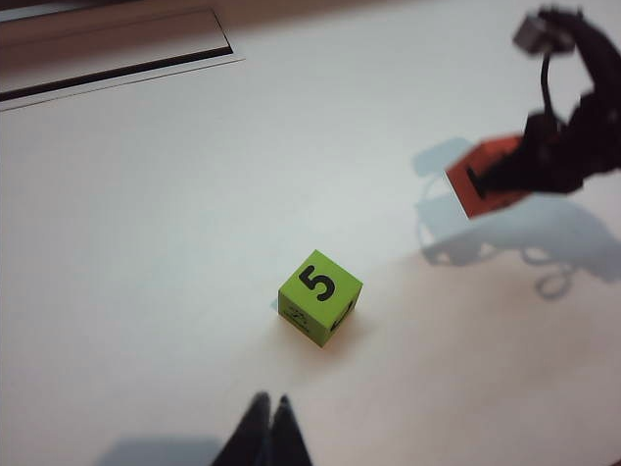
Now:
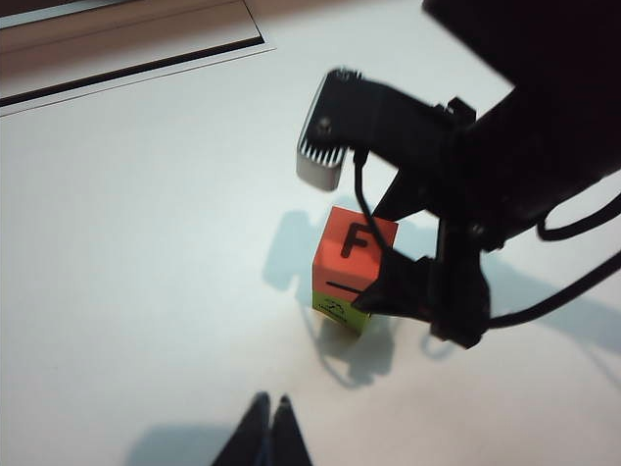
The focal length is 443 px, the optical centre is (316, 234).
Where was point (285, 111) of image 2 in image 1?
[254, 121]
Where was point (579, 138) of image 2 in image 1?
moved
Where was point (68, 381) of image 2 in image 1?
[23, 393]
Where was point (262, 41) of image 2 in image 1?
[231, 51]
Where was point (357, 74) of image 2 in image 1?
moved
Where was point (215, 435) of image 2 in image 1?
[177, 447]
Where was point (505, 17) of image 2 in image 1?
moved
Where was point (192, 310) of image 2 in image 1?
[155, 320]
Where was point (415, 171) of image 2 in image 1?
moved
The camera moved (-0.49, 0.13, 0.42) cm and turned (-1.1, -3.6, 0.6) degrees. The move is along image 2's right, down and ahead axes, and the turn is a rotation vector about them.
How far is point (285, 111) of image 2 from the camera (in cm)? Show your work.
Same point in image 1: (254, 121)
Lens distortion: small
Without the rotation = (254, 121) rotated by (1.1, 3.6, -0.6) degrees = (281, 113)
Parallax in x = 281 - 285 = -4 px, too small to triangulate
Depth by eye ≈ 52.1 cm
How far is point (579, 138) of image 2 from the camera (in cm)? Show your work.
Same point in image 1: it moved, so can't triangulate
Depth by eye ≈ 18.3 cm
